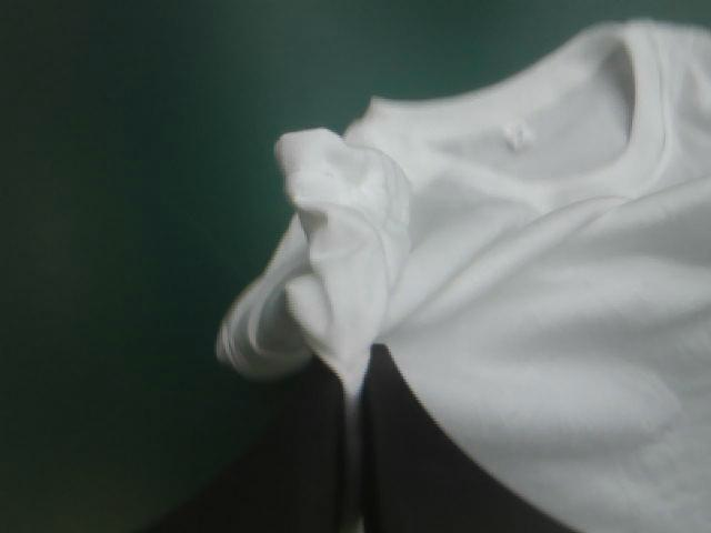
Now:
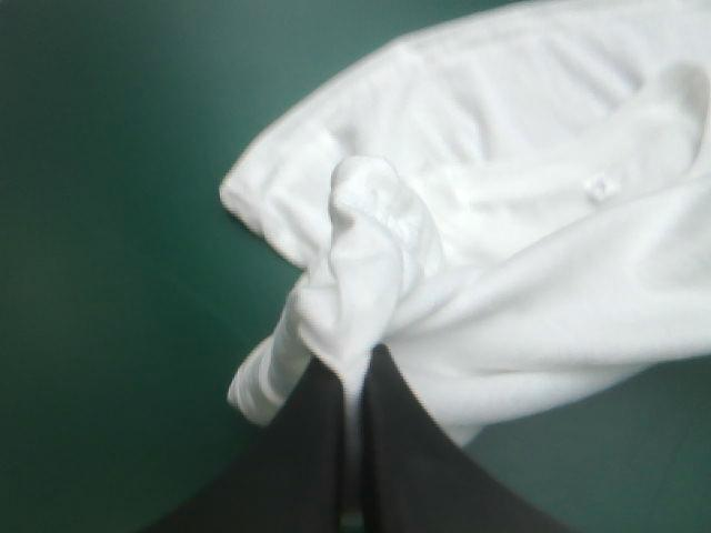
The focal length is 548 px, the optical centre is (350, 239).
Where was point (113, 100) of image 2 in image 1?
[177, 74]
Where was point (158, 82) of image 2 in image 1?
[220, 64]
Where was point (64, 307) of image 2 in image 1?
[105, 256]
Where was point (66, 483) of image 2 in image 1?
[83, 416]
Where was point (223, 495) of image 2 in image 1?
on the gripper
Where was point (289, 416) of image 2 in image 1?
on the gripper
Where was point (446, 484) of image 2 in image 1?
on the gripper
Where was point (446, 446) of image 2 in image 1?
on the gripper
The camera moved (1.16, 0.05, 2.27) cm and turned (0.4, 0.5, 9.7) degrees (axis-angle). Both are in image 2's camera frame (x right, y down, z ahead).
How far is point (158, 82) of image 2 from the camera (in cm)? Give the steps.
Same point in image 1: (220, 64)
Lens distortion: small
Corrected for the turn = (220, 64) rotated by (-0.4, -0.5, -9.7) degrees = (188, 93)
Parallax in x = 188 - 158 = 30 px
Pixels from centre = 188 - 350 = -162 px
Depth = (focal length * move right - pixels from centre * move ahead) / parallax = (548 * 1.16 - (-162) * 2.27) / 30 = (635.68 - (-367.74)) / 30 = 1003.42 / 30 = 33.4 cm
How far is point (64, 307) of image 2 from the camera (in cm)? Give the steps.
Same point in image 1: (105, 256)
Lens distortion: small
Corrected for the turn = (105, 256) rotated by (-0.4, -0.5, -9.7) degrees = (106, 302)
Parallax in x = 106 - 64 = 42 px
Pixels from centre = 106 - 350 = -244 px
Depth = (focal length * move right - pixels from centre * move ahead) / parallax = (548 * 1.16 - (-244) * 2.27) / 42 = (635.68 - (-553.88)) / 42 = 1189.56 / 42 = 28.3 cm
